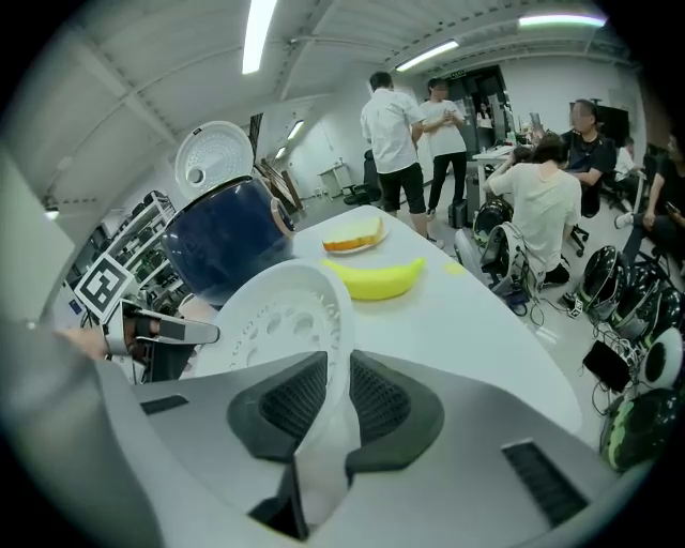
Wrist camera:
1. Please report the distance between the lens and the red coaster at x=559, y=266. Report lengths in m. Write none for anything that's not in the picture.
none
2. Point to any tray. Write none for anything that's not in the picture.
x=275, y=316
